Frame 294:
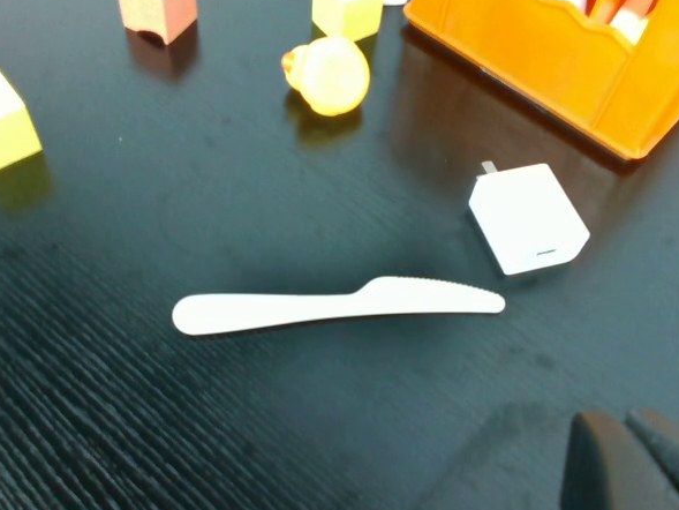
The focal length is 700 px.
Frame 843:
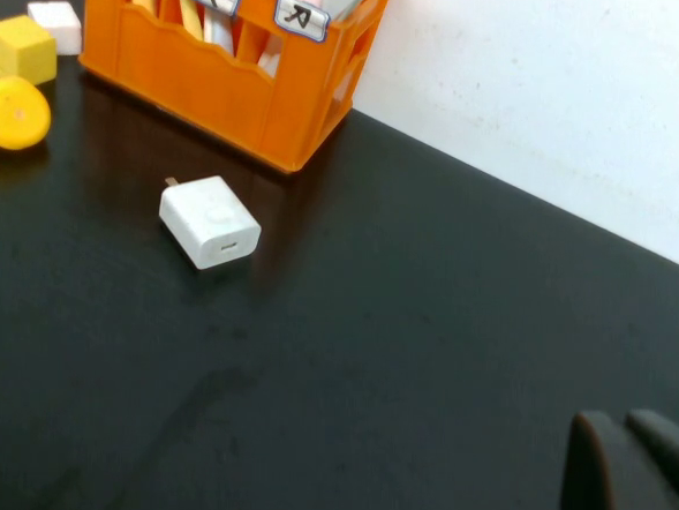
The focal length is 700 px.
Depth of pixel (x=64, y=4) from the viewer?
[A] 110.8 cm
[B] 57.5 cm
[B] 57.5 cm
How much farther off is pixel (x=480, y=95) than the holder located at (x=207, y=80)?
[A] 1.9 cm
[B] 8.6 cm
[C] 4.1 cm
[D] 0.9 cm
[B] 8.6 cm
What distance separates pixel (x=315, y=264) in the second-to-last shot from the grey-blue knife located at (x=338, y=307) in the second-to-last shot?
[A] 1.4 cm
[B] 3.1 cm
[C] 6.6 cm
[B] 3.1 cm
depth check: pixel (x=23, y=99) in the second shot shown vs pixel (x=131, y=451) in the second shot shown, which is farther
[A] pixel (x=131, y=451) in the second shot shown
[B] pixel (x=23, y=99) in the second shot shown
[B] pixel (x=23, y=99) in the second shot shown
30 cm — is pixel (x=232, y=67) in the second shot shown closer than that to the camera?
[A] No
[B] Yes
[A] No
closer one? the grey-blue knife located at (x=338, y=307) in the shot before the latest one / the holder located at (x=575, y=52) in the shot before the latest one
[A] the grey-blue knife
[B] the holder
[A] the grey-blue knife
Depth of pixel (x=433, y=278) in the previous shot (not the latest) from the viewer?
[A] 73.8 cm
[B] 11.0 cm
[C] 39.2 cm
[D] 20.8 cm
[C] 39.2 cm
